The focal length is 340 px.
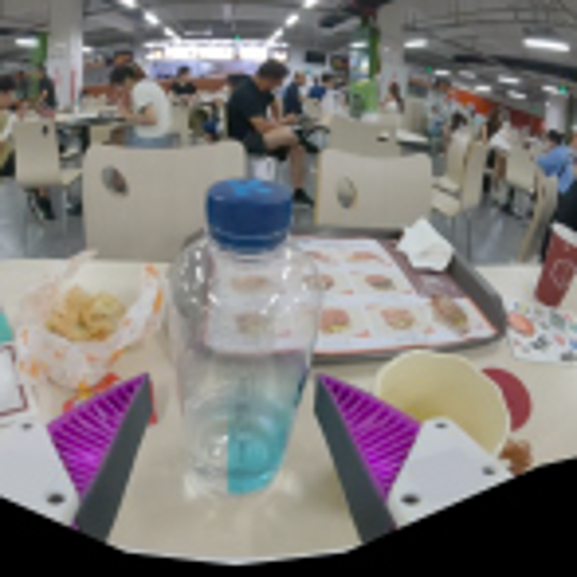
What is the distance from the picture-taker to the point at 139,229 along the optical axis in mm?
643

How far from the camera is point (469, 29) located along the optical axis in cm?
435.5

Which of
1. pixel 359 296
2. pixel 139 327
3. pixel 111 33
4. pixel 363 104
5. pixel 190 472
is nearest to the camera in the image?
pixel 190 472

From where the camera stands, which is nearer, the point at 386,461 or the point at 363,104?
the point at 386,461

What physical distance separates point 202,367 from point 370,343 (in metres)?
0.260

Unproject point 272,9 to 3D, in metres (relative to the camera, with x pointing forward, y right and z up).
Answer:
(5.331, -0.086, 5.685)

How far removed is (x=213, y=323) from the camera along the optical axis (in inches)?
4.60

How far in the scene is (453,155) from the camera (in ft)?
7.570

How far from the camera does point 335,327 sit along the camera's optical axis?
0.370 m

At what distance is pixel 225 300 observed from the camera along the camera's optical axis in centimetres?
11.7

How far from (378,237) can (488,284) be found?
0.212 metres

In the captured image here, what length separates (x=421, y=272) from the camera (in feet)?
1.610

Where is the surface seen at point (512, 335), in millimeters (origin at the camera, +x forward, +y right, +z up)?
(389, 309, -72)

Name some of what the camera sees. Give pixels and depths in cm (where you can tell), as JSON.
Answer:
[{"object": "table", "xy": [190, 516], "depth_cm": 18.9}, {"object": "yellow bowl", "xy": [445, 402], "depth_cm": 20.9}, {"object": "water bottle", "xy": [245, 335]}]

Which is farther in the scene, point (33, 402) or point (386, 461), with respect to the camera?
point (33, 402)

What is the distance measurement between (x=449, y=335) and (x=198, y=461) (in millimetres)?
313

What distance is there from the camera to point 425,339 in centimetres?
36.8

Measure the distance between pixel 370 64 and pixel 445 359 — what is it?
6.988 m
